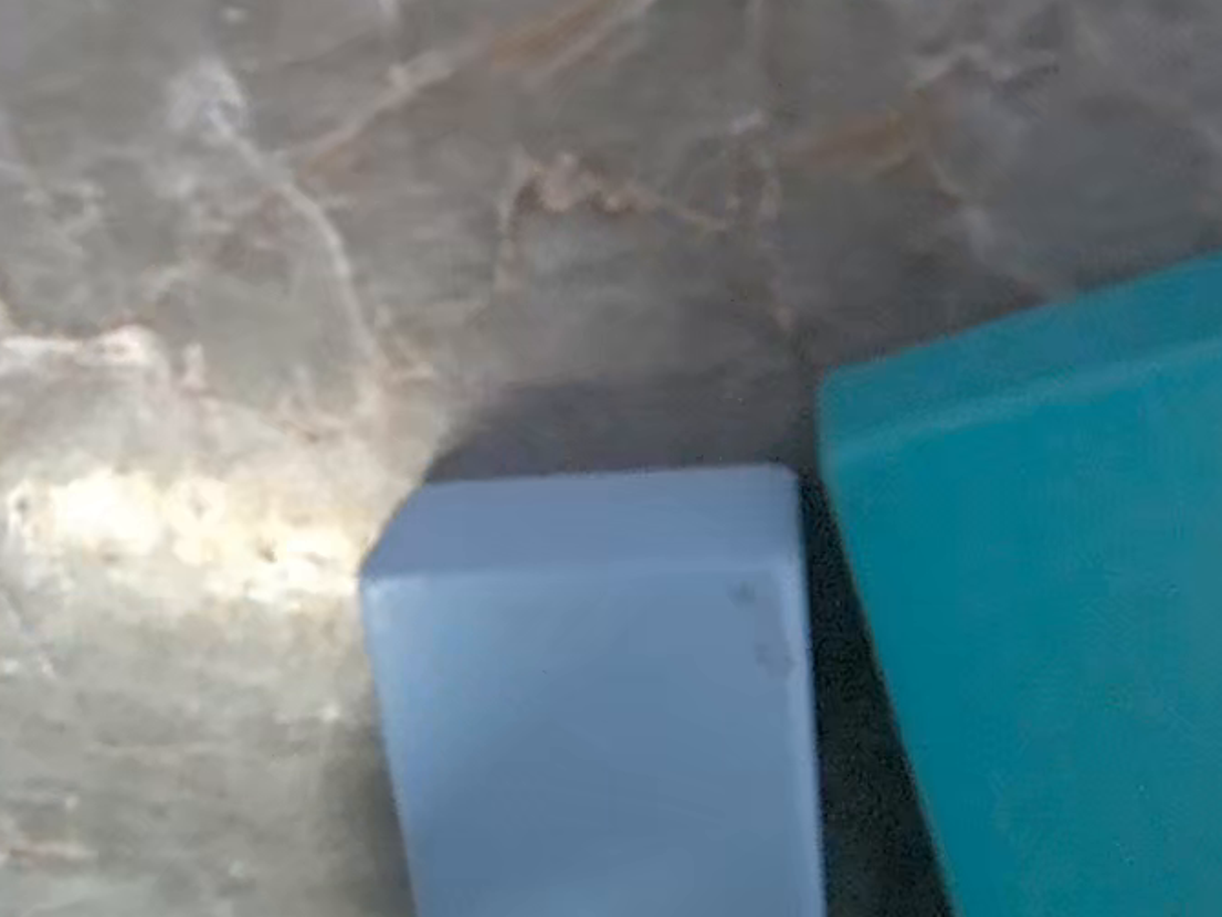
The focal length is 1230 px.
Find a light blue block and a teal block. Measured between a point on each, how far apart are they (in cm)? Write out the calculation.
Light blue block: at (579, 612), depth ≈ 7.9 cm
Teal block: at (1116, 505), depth ≈ 7.0 cm
Difference in the image plane ≈ 3.1 cm
Depth difference = 7.9 − 7.0 = 0.9 cm
Distance = √(difference in the image plane² + depth difference²) = √(3.1² + 0.9²) = 3.2 cm
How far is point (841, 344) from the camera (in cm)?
8.5
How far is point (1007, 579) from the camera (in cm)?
7.2
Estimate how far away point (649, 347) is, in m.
0.09
